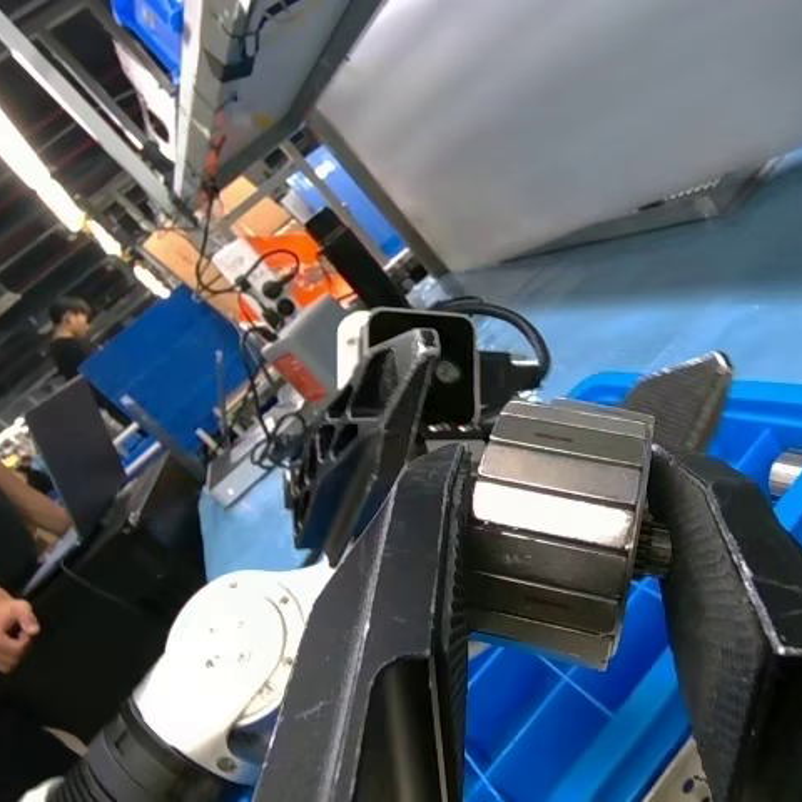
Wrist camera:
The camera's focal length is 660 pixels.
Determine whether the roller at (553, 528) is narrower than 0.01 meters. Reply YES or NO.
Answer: NO.
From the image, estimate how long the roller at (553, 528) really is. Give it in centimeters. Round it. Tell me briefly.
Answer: The object referred to as the roller at (553, 528) is roughly 3 centimeters long.
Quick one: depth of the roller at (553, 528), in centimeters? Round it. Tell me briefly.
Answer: Looking through the camera, the roller at (553, 528) is about 8 centimeters away.
